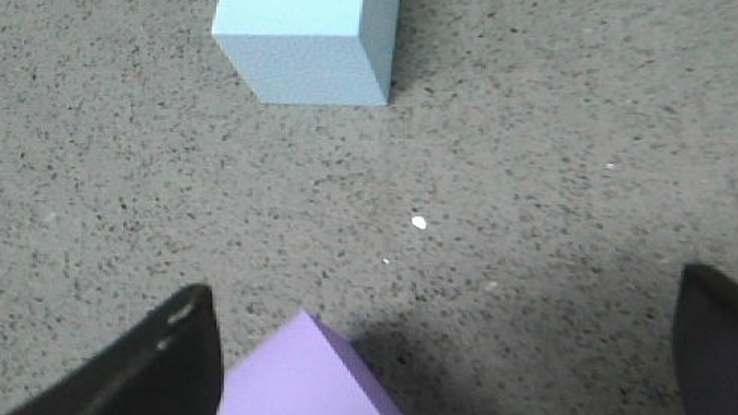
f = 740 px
The alignment correction needed for the smoother blue block at (305, 17) in the gripper's frame is 2 inches left and 0 inches up.
The distance from the camera to the smoother blue block at (305, 17) comes out to 11 inches.
